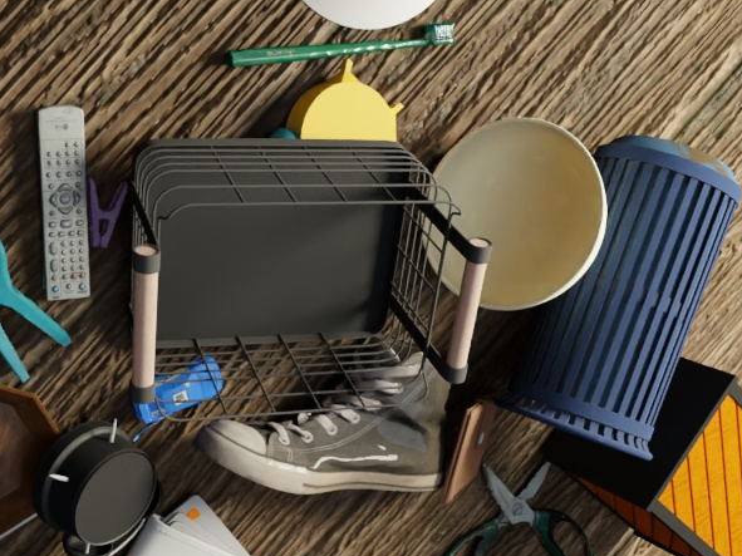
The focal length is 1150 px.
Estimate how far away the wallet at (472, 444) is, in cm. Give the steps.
Edge pixels: (482, 397), (451, 502)
Real size across the view: about 9.6 cm
Size in the image = sqrt((482 - 451)^2 + (502 - 397)^2) = 109 px
Depth = focal length * real size / size in the image = 1150 * 9.6 / 109 = 101.3 cm
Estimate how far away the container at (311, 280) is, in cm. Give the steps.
Edge pixels: (129, 280), (484, 280)
Real size across the view: about 25.0 cm
Size in the image = 484 - 129 = 355 px
Depth = focal length * real size / size in the image = 1150 * 25.0 / 355 = 81.0 cm
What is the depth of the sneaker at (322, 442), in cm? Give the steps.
Edge pixels: (198, 431), (442, 423)
Real size across the view: about 19.6 cm
Size in the image = sqrt((442 - 198)^2 + (431 - 423)^2) = 244 px
Depth = focal length * real size / size in the image = 1150 * 19.6 / 244 = 92.4 cm
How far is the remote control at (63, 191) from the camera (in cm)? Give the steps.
Edge pixels: (60, 106), (68, 299)
Real size across the view: about 13.5 cm
Size in the image = sqrt((68 - 60)^2 + (299 - 106)^2) = 193 px
Depth = focal length * real size / size in the image = 1150 * 13.5 / 193 = 80.4 cm
